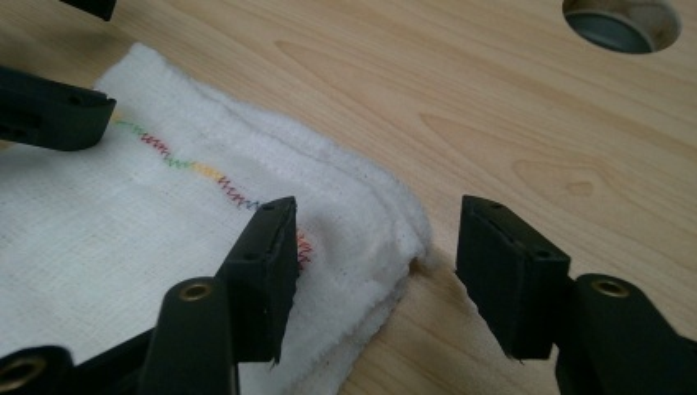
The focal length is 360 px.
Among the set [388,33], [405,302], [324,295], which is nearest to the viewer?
[324,295]

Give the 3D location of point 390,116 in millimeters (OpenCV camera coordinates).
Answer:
(17, -32, 143)

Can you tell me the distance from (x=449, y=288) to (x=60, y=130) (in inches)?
4.83

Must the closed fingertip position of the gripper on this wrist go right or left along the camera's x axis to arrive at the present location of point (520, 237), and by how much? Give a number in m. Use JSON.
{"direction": "right", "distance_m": 0.026}

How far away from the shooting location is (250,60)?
0.160 meters

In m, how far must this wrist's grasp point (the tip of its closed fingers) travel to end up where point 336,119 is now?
0.051

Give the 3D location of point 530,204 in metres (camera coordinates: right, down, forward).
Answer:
(0.064, 0.003, 0.124)

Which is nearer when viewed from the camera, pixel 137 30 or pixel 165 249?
pixel 165 249

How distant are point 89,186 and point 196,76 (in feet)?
0.238

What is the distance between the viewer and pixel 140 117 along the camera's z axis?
0.123 m

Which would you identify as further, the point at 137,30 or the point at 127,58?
the point at 137,30

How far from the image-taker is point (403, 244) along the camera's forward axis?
94 mm

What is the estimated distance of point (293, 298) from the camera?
8.9cm

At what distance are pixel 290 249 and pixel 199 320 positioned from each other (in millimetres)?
28

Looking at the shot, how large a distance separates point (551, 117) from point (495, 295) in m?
0.096

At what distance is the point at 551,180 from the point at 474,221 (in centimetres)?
6.2

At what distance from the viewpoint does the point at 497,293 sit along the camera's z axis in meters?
0.076

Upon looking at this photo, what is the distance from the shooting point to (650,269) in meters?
0.113

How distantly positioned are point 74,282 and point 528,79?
17.3 centimetres

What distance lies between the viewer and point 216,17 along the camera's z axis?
0.174m

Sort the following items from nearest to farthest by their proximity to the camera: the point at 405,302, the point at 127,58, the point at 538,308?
1. the point at 538,308
2. the point at 405,302
3. the point at 127,58

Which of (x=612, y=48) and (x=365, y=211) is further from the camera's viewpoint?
(x=612, y=48)

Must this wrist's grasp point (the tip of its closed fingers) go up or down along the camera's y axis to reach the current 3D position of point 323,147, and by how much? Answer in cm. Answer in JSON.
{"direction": "up", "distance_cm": 2.3}

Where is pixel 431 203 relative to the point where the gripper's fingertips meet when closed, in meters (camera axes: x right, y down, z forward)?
(0.021, -0.004, 0.014)

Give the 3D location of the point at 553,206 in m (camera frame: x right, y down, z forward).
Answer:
(0.071, 0.003, 0.124)

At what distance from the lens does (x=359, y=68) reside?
0.510 ft

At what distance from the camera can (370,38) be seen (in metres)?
0.163
